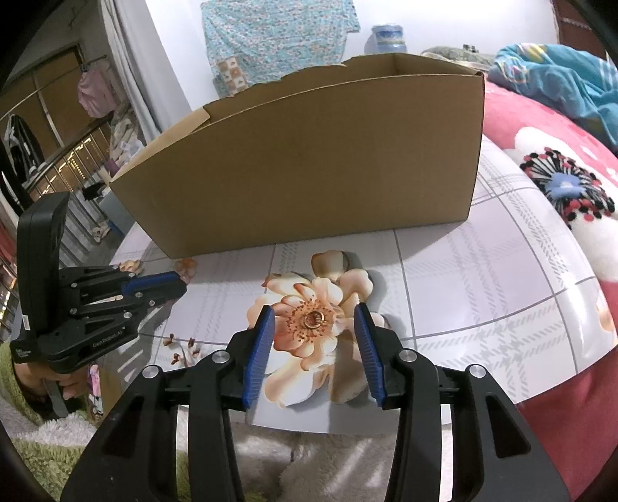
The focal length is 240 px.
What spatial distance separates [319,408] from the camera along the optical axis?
0.364 ft

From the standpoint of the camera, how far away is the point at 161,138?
0.216m

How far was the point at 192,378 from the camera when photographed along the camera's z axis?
0.215 ft

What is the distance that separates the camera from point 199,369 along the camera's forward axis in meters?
0.066

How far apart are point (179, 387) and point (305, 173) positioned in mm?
128

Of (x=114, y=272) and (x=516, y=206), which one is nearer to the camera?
(x=516, y=206)

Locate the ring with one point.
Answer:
(314, 319)

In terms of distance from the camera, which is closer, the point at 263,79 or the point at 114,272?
the point at 114,272

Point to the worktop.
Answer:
[483, 270]

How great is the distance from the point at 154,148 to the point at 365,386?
30.4 cm

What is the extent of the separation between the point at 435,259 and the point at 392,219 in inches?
1.66

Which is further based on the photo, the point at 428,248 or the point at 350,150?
the point at 428,248

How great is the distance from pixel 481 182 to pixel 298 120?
0.169 m

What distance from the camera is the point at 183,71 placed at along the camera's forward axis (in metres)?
1.205

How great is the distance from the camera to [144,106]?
3.880 ft

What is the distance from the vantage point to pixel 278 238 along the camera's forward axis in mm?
193

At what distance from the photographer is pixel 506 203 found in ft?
0.477

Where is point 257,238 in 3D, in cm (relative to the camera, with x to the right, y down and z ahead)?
(-4.9, -1.2, 19.4)

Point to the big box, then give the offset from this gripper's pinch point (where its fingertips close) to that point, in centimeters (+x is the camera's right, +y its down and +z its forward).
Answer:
(309, 166), offset (-0.5, -8.8, 0.5)

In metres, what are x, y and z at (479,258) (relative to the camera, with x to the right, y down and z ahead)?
(0.113, 0.003, 0.137)
